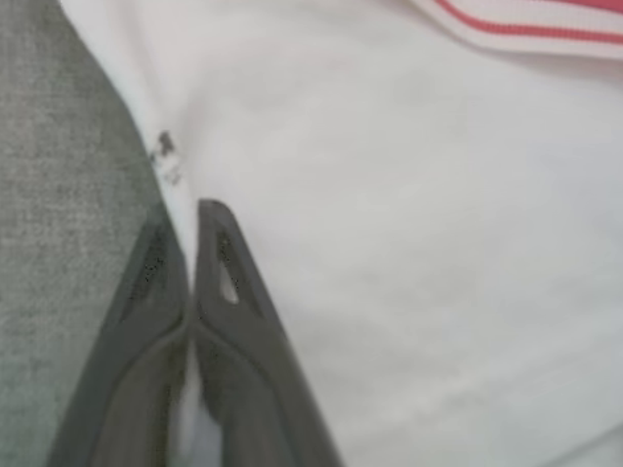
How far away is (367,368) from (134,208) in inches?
1.71

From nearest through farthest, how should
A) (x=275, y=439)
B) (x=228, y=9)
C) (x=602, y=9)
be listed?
(x=275, y=439), (x=228, y=9), (x=602, y=9)

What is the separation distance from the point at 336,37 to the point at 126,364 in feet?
0.26

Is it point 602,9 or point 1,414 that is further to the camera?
point 602,9

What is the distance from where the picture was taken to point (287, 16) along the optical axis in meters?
0.12

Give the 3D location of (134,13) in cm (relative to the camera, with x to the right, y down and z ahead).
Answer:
(-3.3, -4.1, 11.4)

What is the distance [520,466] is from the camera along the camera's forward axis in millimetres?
105

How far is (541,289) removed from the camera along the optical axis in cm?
11.8

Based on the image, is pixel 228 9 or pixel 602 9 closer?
pixel 228 9

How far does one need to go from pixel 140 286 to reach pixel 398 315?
0.04 m

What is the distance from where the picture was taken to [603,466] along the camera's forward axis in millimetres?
111

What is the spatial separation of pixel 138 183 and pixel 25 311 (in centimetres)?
2.8

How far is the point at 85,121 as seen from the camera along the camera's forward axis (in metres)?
0.10

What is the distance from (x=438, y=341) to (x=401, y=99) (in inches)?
1.80

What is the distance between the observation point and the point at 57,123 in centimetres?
10.3

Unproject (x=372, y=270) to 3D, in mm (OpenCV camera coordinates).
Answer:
(9, 6, 108)

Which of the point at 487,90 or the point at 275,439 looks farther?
the point at 487,90

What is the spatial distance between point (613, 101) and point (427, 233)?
0.188ft

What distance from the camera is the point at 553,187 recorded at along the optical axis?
0.13m

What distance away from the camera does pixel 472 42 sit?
5.42 inches

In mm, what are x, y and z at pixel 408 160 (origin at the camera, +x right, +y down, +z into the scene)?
(17, -13, 120)

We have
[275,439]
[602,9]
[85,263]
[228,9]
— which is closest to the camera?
[275,439]

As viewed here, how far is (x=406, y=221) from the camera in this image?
11.5 cm
